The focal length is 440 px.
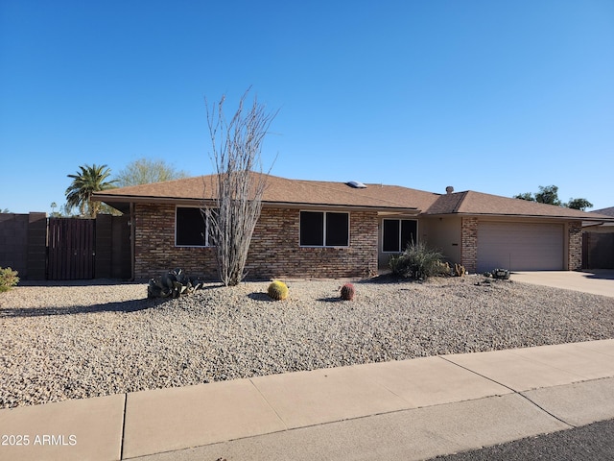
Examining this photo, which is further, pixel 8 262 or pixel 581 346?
pixel 8 262

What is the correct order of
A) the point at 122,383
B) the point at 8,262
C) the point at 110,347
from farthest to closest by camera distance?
the point at 8,262 → the point at 110,347 → the point at 122,383

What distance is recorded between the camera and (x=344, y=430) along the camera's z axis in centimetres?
404

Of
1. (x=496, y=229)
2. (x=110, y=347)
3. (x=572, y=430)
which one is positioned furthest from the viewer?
(x=496, y=229)

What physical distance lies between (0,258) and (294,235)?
28.9 feet

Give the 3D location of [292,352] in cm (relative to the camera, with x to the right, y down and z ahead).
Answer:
(-21, 173, 627)

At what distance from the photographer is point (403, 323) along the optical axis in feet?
26.9

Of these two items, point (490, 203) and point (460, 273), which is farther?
point (490, 203)

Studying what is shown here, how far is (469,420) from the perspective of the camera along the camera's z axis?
170 inches

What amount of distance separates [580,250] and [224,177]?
17.3m

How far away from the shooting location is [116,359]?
18.6ft

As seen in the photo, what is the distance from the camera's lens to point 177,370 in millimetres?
5418

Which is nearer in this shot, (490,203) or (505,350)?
(505,350)

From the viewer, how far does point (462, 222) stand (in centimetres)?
1758

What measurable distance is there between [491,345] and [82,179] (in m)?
35.5

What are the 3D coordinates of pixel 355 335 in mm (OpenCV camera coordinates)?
(794, 1721, 7262)

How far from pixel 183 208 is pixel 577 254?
17.0 metres

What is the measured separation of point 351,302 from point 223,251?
3082 mm

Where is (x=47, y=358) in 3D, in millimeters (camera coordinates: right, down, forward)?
(-3281, 1619, 5605)

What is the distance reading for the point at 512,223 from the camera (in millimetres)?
18734

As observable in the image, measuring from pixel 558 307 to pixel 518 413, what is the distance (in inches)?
267

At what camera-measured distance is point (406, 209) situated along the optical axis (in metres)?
15.6

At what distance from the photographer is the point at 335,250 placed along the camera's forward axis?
14.9 meters
